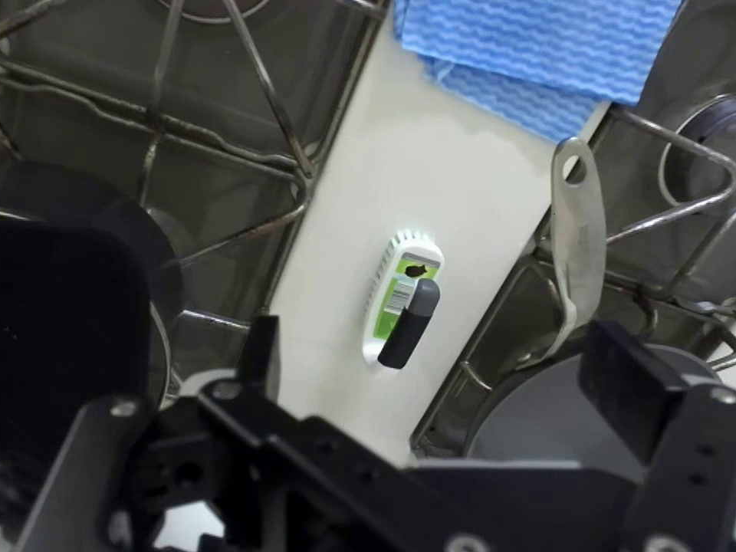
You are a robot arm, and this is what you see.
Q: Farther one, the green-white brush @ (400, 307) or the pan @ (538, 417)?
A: The pan.
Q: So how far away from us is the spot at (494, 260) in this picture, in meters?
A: Roughly 0.441 meters.
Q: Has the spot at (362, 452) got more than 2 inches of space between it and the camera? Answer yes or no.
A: Yes.
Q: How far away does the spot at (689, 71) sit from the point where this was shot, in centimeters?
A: Roughly 40.7 centimeters.
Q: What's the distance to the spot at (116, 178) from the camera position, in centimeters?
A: Roughly 36.8 centimeters.
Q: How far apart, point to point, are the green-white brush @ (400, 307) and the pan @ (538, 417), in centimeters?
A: Roughly 17.3 centimeters.
